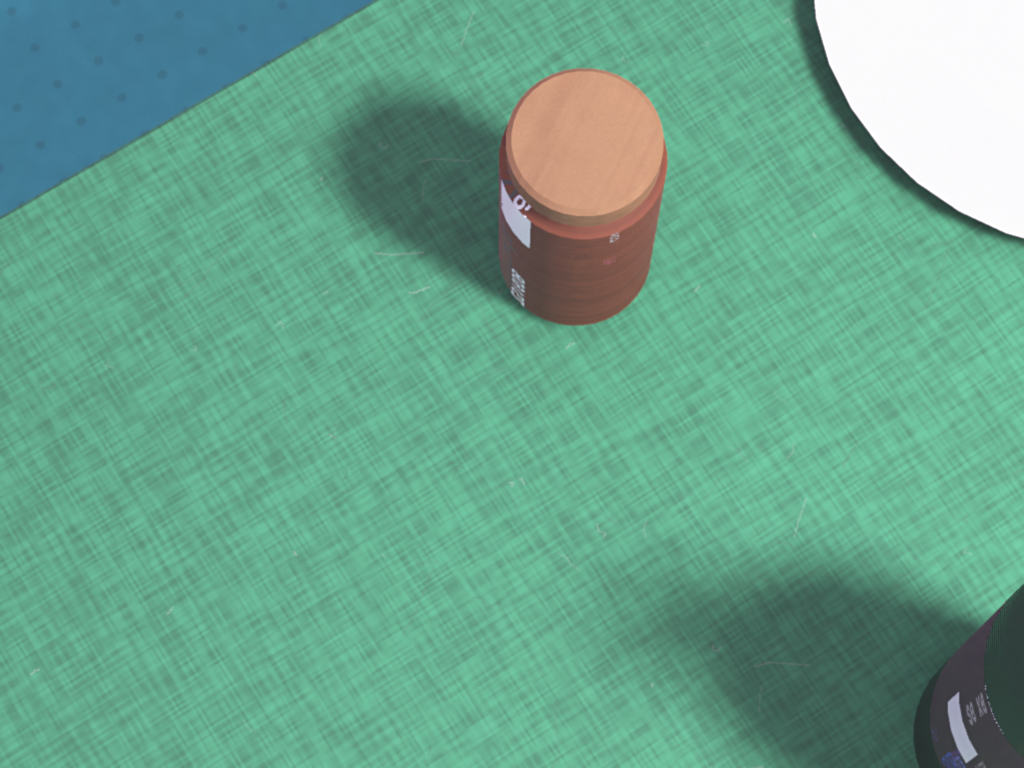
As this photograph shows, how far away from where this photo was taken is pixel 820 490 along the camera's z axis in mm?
1015

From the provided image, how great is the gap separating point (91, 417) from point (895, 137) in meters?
0.340

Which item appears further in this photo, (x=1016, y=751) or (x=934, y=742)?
(x=934, y=742)

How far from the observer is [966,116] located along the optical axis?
41.33 inches

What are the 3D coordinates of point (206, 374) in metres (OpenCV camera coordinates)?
(-0.121, -0.004, 1.027)

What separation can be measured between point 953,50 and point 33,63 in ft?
3.611

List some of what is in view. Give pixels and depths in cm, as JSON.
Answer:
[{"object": "jar", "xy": [580, 195], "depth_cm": 90.8}]

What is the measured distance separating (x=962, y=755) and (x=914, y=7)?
0.326m

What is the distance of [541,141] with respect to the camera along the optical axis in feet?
2.998

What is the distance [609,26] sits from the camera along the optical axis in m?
1.068

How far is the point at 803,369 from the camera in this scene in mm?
1029

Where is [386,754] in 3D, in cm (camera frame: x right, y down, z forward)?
(-4.8, 14.2, 98.6)

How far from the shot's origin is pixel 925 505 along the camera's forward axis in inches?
39.91

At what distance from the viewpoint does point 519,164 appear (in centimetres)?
91.1

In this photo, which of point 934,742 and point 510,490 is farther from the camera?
point 510,490

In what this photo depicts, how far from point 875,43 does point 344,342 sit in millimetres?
248

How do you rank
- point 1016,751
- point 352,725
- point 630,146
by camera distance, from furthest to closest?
point 352,725, point 630,146, point 1016,751

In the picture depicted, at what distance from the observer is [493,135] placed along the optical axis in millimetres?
1055
